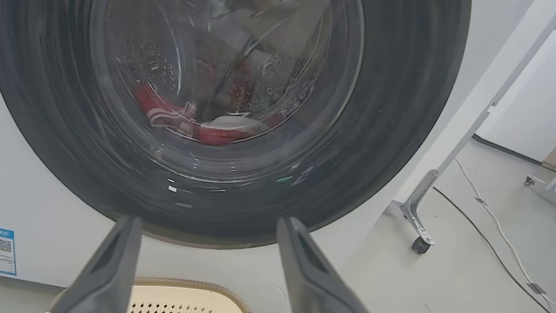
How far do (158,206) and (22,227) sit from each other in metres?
0.209

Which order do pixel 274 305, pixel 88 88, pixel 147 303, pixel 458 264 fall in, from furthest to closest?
pixel 458 264 > pixel 274 305 > pixel 147 303 > pixel 88 88

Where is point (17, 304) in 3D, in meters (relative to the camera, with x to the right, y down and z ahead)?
(-0.388, 0.225, 0.446)

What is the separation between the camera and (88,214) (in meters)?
0.412

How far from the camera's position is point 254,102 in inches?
17.95

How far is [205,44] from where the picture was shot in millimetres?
400

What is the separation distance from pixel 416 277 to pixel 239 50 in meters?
0.867

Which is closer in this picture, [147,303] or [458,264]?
[147,303]

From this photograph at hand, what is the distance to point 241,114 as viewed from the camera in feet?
1.536

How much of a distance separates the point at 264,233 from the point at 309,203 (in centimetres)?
6.6

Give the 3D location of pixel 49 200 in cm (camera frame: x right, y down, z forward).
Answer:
(-28.9, 5.6, 39.2)

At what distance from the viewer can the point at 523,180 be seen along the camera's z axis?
8.094 ft

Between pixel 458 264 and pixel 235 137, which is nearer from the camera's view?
pixel 235 137

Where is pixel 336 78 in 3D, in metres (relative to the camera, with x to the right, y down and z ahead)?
(0.063, -0.085, 0.403)

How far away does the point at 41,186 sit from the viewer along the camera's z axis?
1.246 ft

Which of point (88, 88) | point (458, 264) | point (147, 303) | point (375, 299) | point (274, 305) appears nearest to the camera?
point (88, 88)

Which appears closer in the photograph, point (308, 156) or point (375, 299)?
point (308, 156)

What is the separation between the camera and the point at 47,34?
0.958 feet

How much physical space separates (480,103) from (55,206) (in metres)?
1.056

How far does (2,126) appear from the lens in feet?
1.099

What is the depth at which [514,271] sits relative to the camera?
1.314 m

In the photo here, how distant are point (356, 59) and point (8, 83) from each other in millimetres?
352

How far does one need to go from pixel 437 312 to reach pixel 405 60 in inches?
31.19
